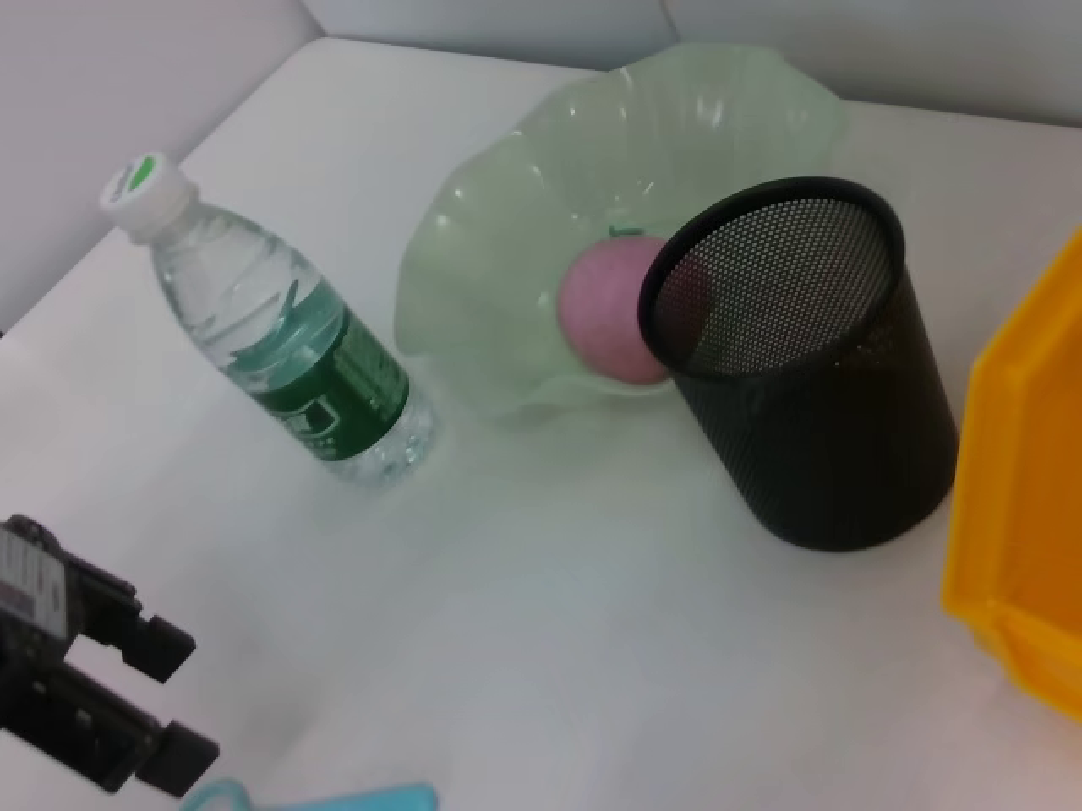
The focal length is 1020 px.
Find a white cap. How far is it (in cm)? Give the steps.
Pixel: (147, 193)
Endpoints: (115, 223), (176, 167)
Size in pixels = sqrt((176 - 115)^2 + (223 - 167)^2) = 83 px
Actual size: about 3.1 cm
Distance from the camera = focal length * actual size / size in pixels = 1020 * 3.1 / 83 = 38.1 cm
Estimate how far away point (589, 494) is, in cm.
43.1
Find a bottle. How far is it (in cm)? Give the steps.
Pixel: (245, 296)
Endpoints: (120, 171), (413, 464)
Size in pixels = sqrt((413 - 120)^2 + (464 - 171)^2) = 414 px
Actual size: about 17.9 cm
Distance from the camera = focal length * actual size / size in pixels = 1020 * 17.9 / 414 = 44.1 cm
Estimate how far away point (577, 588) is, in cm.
40.5
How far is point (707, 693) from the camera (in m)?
0.35
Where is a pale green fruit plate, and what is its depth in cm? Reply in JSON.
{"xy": [639, 144], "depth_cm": 52.0}
